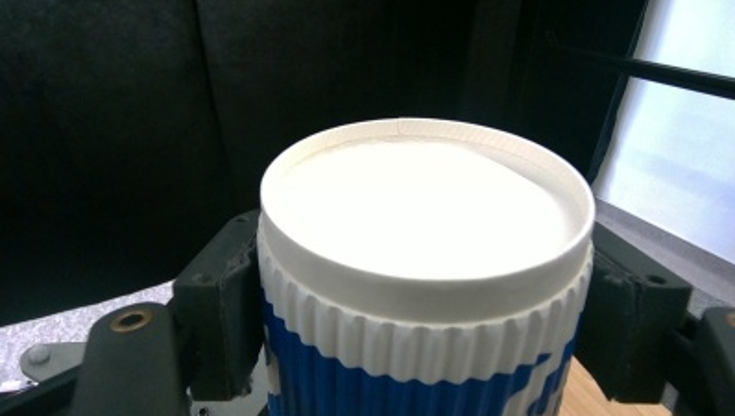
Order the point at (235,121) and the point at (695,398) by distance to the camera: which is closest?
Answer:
point at (695,398)
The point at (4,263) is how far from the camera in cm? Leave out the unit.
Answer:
105
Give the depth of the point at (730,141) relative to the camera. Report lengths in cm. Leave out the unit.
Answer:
133
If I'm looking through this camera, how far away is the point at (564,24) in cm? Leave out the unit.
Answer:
125
